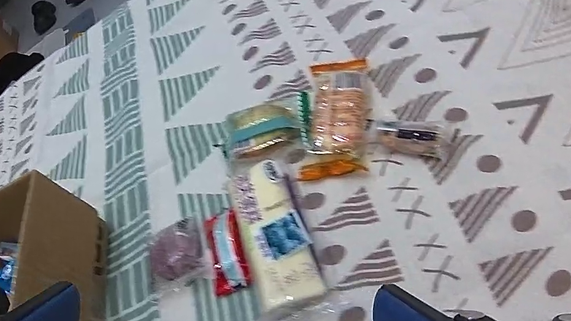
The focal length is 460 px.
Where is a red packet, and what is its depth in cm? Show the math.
Pixel: (227, 250)
Edges: (221, 213), (233, 293)
Apparent size = √((233 - 221)² + (293 - 213)²) = 81 px
True size ≈ 6.1 cm
Depth = focal length · true size / apparent size = 460 · 6.1 / 81 = 34.6 cm
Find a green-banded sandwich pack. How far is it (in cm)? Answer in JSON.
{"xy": [261, 131], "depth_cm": 35.9}
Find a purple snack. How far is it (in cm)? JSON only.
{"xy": [178, 253], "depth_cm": 32.6}
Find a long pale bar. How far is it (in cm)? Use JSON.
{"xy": [276, 247], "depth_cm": 28.9}
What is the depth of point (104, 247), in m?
0.39
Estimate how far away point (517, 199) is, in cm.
24.0
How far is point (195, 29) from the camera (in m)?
0.52
